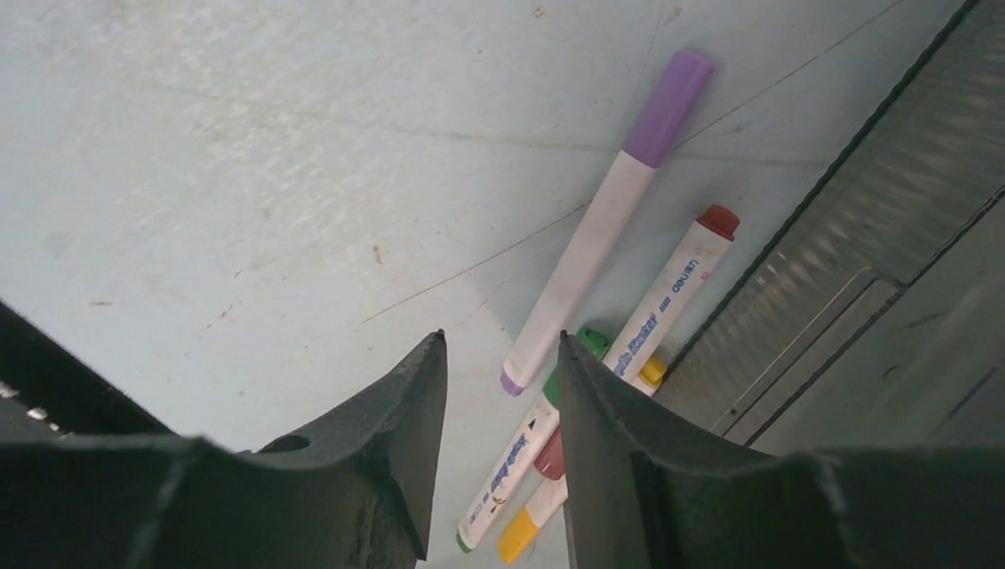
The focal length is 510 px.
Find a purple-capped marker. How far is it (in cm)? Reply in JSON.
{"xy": [689, 70], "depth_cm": 13.6}
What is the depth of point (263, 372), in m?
0.19
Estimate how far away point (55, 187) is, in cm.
15.0
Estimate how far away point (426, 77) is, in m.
0.14
